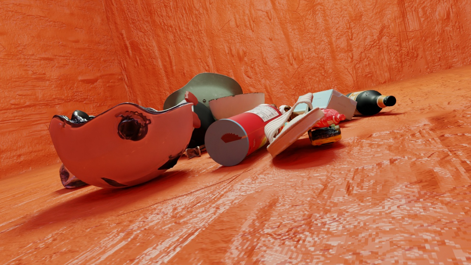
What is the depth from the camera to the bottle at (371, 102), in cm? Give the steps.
Edge pixels: (346, 95), (396, 102)
Real size parallel to the image plane ≈ 11.9 cm
Size in the image = √((396 − 346)² + (102 − 95)²) = 50 px
Focal length ≈ 340 px
Depth = focal length × real size ÷ size in the image = 340 × 11.9 ÷ 50 = 80.9 cm
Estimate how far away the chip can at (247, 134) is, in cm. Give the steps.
Edge pixels: (210, 156), (277, 108)
Real size parallel to the image plane ≈ 16.3 cm
Size in the image = √((277 − 210)² + (156 − 108)²) = 82 px
Depth = focal length × real size ÷ size in the image = 340 × 16.3 ÷ 82 = 67.6 cm
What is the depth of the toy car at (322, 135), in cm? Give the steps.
Edge pixels: (309, 138), (340, 131)
Real size parallel to the image plane ≈ 5.3 cm
Size in the image = √((340 − 309)² + (138 − 131)²) = 32 px
Depth = focal length × real size ÷ size in the image = 340 × 5.3 ÷ 32 = 56.3 cm
